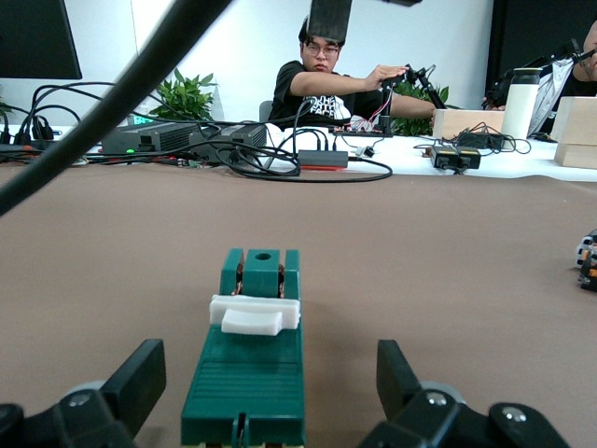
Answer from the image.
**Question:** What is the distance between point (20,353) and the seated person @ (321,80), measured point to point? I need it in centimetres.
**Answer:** About 154.2cm.

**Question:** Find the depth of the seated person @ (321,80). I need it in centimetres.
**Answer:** 154.6cm.

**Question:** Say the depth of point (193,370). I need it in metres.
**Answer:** Looks like 0.185m.

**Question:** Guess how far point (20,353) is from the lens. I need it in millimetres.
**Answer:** Approximately 193mm.

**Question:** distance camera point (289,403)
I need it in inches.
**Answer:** About 5.1in.

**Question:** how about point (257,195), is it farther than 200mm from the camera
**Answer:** Yes.

